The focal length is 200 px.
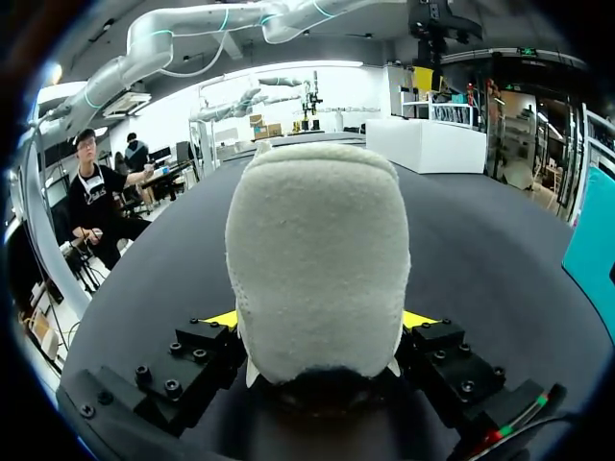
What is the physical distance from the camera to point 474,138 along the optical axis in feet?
1.397

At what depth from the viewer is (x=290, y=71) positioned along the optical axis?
3451 mm

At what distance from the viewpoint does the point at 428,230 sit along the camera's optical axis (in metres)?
0.236

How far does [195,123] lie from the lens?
1494 millimetres

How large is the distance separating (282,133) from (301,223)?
180.12 inches

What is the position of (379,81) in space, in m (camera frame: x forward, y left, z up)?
(3.639, -1.395, 3.734)

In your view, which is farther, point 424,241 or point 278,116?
point 278,116

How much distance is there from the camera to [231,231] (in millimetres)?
61

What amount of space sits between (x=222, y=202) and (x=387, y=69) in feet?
17.470

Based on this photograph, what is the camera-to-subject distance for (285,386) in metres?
0.058

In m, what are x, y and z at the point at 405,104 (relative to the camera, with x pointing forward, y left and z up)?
(3.787, -2.022, 3.187)

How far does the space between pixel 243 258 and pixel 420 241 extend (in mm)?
210

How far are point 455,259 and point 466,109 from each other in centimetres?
355.1

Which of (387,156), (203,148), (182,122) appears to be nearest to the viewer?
(387,156)

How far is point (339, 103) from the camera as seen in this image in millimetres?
3872

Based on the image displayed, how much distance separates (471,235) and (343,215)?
252 mm

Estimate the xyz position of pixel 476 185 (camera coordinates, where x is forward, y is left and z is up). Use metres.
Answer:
(0.391, -0.395, 0.129)

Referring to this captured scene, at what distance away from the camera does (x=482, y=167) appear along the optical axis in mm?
487

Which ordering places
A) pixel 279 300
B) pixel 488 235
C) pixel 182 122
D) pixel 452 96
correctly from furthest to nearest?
1. pixel 182 122
2. pixel 452 96
3. pixel 488 235
4. pixel 279 300

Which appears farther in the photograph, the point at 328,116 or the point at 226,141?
the point at 226,141

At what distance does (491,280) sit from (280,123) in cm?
457.9

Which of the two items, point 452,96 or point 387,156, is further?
point 452,96

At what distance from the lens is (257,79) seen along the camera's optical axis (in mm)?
1098
